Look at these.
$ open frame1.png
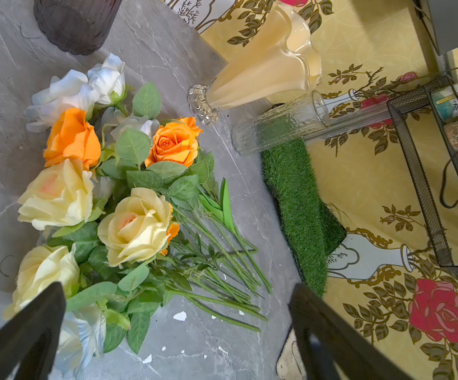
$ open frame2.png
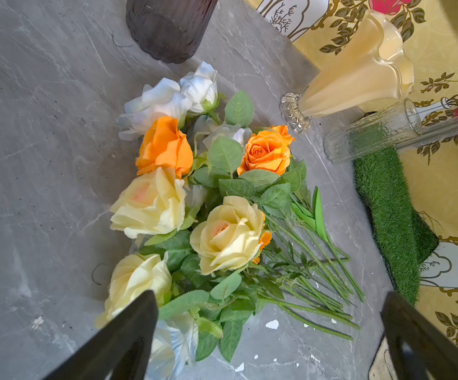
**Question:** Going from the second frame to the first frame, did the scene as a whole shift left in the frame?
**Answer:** yes

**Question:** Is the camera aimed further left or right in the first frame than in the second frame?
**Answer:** right

